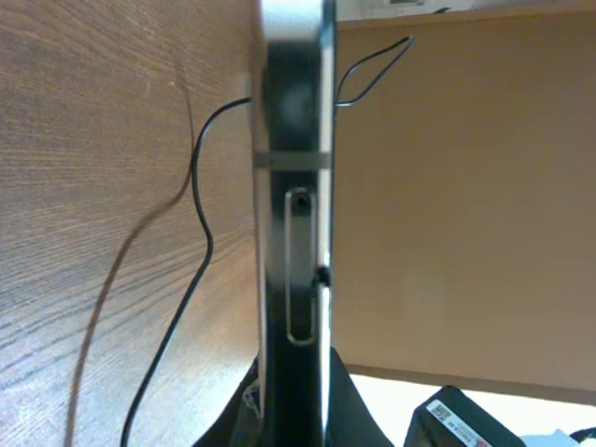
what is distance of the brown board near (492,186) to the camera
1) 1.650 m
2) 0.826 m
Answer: 2) 0.826 m
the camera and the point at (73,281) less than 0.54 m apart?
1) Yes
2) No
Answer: 1) Yes
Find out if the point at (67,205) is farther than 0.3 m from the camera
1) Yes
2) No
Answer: 2) No
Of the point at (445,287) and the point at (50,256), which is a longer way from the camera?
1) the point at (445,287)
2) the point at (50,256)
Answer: 1) the point at (445,287)
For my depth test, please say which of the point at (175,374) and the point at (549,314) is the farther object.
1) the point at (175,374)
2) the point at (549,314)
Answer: 2) the point at (549,314)
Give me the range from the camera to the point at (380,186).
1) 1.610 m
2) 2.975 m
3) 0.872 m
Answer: 3) 0.872 m
